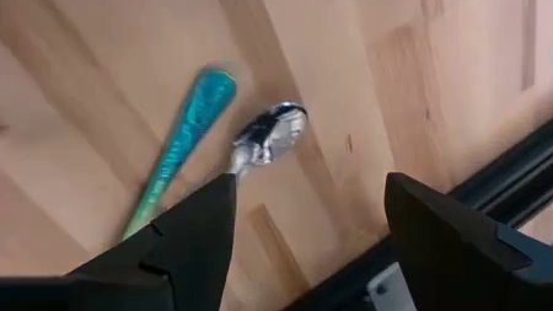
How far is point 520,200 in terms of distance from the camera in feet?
1.07

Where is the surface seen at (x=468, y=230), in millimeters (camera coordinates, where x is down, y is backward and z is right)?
(14, -74, 36)

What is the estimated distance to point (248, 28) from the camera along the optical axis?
0.594ft

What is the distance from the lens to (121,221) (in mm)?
199

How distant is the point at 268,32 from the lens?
186mm

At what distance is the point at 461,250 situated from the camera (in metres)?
0.07

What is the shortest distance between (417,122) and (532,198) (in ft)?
0.51

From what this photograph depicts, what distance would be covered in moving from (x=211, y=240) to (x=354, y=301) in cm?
22.9

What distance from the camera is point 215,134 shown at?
0.20 metres

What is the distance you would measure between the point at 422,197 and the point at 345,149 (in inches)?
5.93

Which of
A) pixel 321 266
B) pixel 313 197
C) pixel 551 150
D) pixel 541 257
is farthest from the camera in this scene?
pixel 551 150

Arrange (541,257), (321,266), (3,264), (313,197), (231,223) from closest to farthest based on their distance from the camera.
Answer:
(541,257) < (231,223) < (3,264) < (313,197) < (321,266)

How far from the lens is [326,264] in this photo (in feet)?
0.92

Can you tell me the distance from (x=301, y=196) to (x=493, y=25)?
0.16m

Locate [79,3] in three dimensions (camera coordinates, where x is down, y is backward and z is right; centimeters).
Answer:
(-5.8, -14.9, -7.5)

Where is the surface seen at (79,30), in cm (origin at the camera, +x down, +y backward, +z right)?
(-4.9, -15.3, -7.7)

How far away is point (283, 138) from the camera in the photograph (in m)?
0.21

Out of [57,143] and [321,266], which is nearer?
[57,143]

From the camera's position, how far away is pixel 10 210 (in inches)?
6.89

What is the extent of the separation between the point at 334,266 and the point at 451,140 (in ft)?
0.39

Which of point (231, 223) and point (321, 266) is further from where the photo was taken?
point (321, 266)

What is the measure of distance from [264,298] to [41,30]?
7.98 inches

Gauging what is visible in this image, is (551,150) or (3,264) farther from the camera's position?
(551,150)
